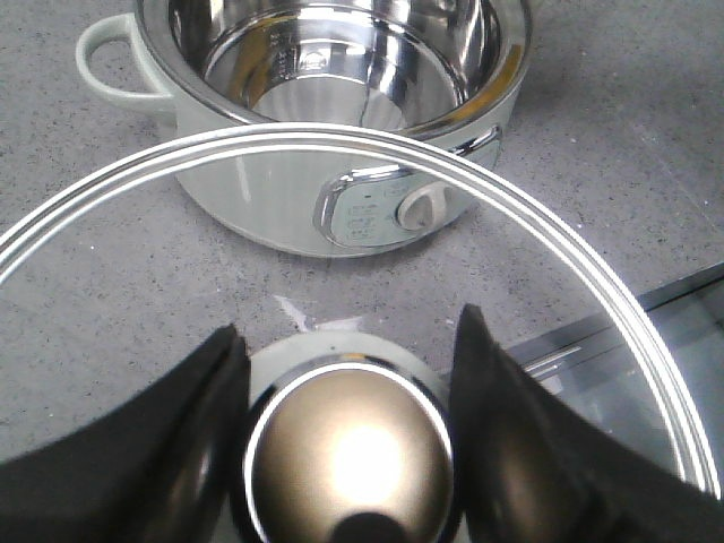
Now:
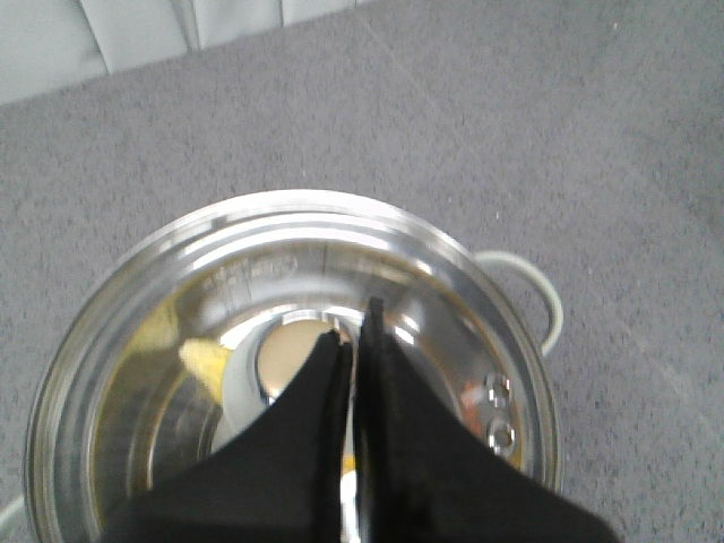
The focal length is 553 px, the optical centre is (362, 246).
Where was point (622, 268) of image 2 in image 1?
[614, 54]
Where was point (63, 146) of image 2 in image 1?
out of view
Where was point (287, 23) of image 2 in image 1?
out of view
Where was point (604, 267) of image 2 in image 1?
[598, 51]
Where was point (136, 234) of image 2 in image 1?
out of view
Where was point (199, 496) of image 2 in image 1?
on the gripper
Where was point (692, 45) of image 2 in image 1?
out of view
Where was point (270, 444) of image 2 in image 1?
on the gripper
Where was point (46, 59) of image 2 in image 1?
out of view
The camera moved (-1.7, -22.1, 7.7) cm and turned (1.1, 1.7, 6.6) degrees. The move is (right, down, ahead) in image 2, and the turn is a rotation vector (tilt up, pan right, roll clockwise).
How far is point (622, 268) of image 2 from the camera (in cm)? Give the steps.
Match in image 1: (614, 54)
Lens distortion: small
Without the rotation = (614, 54) rotated by (-1.1, -1.7, -6.6) degrees = (570, 42)
Shift in y = 42 - 268 = -226 px
Pixels from centre = 42 - 246 = -204 px
Depth = (focal length × move down - pixels from centre × move ahead) / shift = (553 × (-22.1) - (-204) × 7.7) / (-226) = (-12221.3 - (-1570.8)) / (-226) = -10650.5 / (-226) = 47.1 cm
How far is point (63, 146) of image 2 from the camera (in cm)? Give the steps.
Match in image 1: out of view, so can't triangulate
Depth by eye ≈ 51.6 cm
